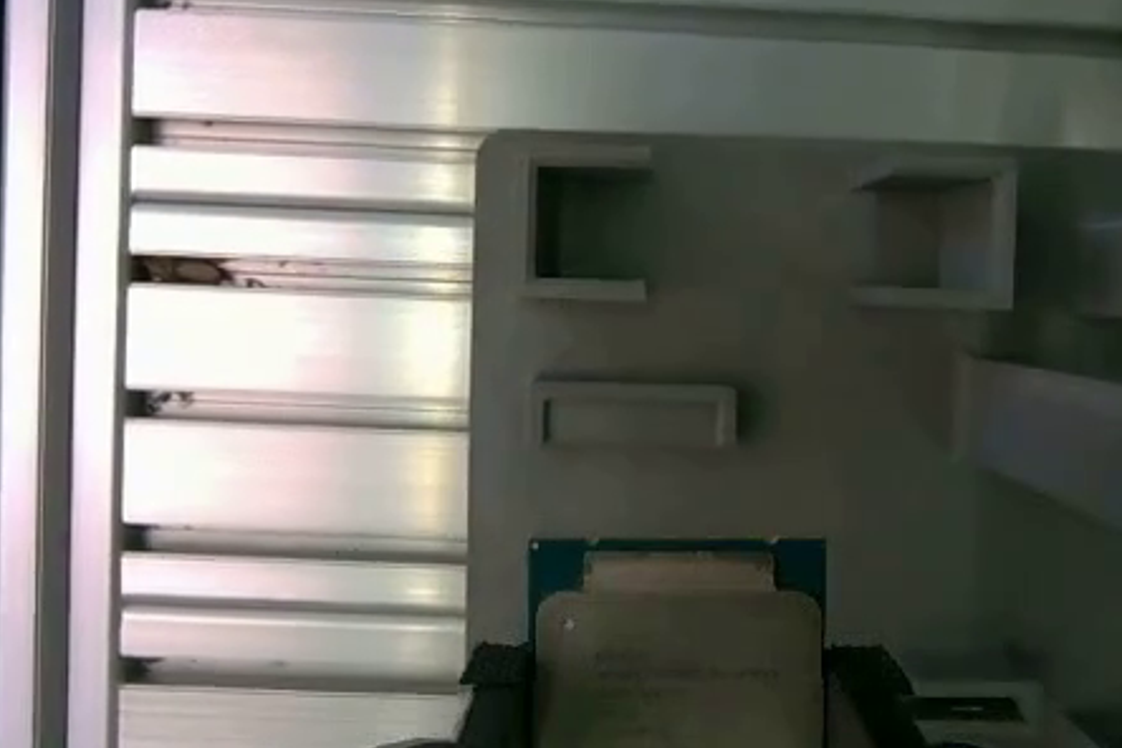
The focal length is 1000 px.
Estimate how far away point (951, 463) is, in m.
0.292
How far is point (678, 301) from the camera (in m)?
0.287
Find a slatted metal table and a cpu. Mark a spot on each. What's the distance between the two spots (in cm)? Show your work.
Slatted metal table: at (317, 34), depth ≈ 28.8 cm
Cpu: at (678, 703), depth ≈ 14.2 cm
Difference across the image ≈ 16.5 cm
Depth difference = 28.8 − 14.2 = 14.6 cm
Straight-line distance = √(difference across the image² + depth difference²) = √(16.5² + 14.6²) = 22.0 cm
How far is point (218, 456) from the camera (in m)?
0.292
